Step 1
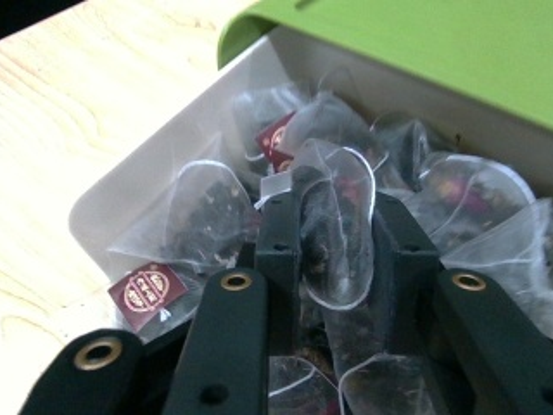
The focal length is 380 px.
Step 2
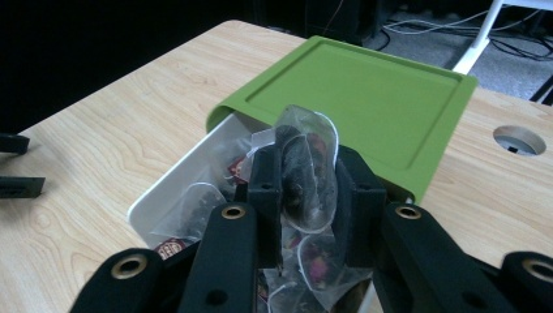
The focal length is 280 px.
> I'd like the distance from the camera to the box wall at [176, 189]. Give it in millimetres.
188
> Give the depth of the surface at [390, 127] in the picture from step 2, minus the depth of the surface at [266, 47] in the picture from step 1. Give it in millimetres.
26
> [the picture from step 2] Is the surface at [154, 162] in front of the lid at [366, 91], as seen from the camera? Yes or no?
no
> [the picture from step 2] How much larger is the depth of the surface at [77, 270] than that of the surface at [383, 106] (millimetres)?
68
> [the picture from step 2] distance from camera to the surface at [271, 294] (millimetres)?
164
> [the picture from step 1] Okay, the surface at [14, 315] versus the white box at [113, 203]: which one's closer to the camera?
white box at [113, 203]
